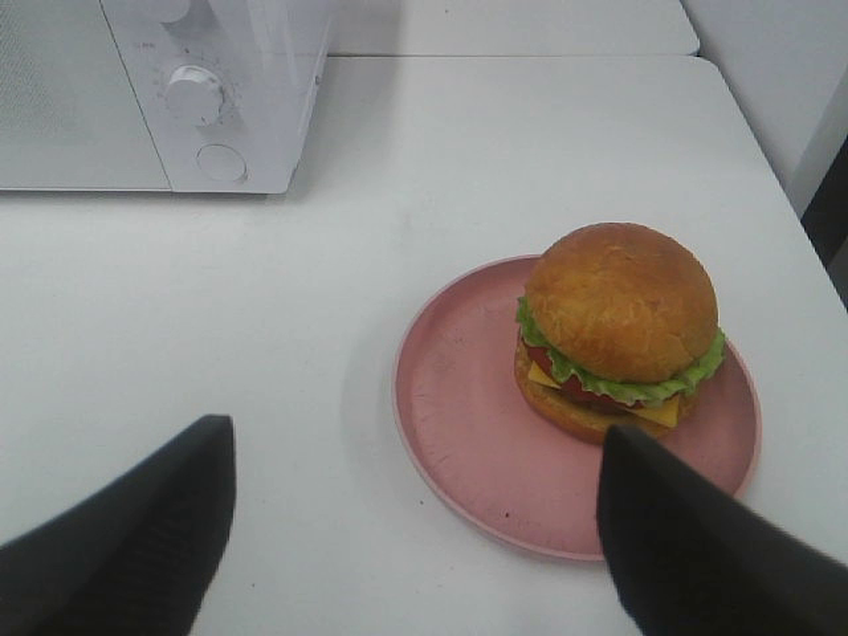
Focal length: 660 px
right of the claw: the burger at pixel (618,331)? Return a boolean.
true
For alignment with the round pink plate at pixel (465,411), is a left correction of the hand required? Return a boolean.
false
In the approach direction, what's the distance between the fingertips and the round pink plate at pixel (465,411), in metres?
0.239 m
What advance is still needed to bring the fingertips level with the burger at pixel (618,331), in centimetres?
19.5 cm
